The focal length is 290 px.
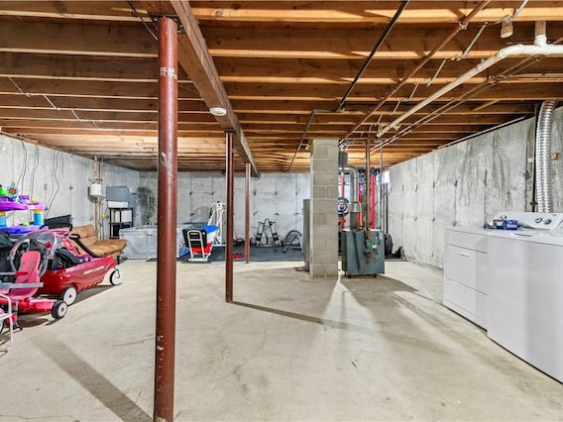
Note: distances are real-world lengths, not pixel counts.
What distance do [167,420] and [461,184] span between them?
5.48 metres

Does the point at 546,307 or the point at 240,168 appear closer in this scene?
the point at 546,307

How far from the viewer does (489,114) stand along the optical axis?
400 centimetres

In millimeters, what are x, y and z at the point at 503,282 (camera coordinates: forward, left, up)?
(2431, -1816, -590)

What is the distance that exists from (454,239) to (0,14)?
435 cm

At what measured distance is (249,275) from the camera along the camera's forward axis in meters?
5.13

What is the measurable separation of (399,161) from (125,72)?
6.81 meters

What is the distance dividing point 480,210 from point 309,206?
9.04 ft

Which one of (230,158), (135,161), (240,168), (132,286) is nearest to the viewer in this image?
(230,158)

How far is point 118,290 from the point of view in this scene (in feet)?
13.9

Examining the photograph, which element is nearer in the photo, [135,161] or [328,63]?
[328,63]

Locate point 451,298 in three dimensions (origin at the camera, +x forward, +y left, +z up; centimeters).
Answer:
(336, -193, -100)

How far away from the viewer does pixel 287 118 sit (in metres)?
4.11

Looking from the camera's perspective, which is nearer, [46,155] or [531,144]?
[531,144]

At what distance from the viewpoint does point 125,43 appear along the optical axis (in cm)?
230

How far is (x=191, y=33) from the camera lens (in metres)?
1.83

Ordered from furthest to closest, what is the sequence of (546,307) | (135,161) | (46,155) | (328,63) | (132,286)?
(135,161)
(46,155)
(132,286)
(328,63)
(546,307)

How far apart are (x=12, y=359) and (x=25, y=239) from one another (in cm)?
130

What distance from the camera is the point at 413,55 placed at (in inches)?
94.7

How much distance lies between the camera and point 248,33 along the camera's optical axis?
7.57 feet

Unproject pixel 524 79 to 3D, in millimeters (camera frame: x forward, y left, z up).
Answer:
(2826, -2316, 1251)

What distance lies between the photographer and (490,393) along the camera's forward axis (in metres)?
1.86

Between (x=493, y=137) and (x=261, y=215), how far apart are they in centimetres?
680
